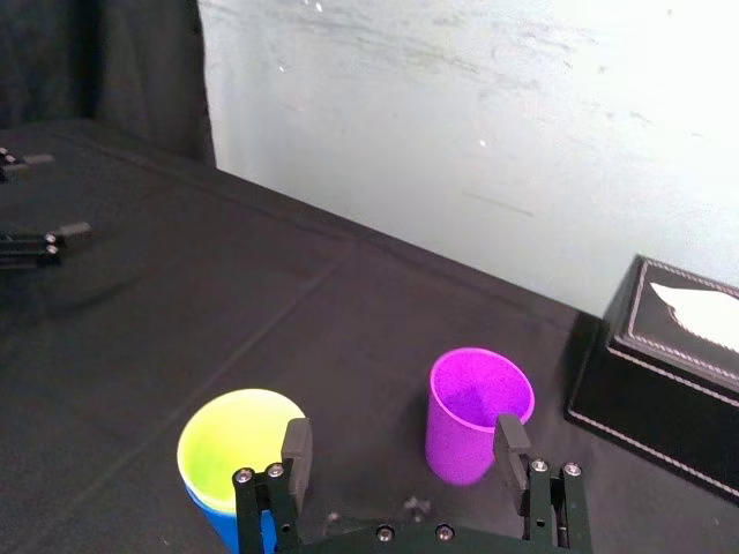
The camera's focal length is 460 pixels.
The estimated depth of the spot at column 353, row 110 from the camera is 78.2 cm.
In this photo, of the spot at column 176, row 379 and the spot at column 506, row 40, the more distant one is the spot at column 506, row 40.
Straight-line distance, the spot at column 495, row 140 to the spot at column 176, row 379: 55.2 cm.
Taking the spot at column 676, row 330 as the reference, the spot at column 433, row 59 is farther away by 35.4 cm.
